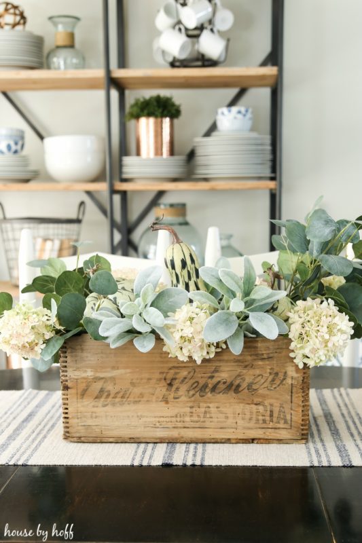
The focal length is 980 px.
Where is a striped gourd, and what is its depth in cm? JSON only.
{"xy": [181, 262], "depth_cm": 221.1}
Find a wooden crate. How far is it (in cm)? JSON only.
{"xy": [183, 396], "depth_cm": 217.0}
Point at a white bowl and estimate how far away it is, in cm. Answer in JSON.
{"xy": [73, 144], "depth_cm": 399.9}
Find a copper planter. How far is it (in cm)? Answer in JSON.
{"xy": [154, 137], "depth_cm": 398.6}
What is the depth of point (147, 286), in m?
2.078
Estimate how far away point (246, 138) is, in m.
3.883
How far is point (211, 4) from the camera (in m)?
3.894
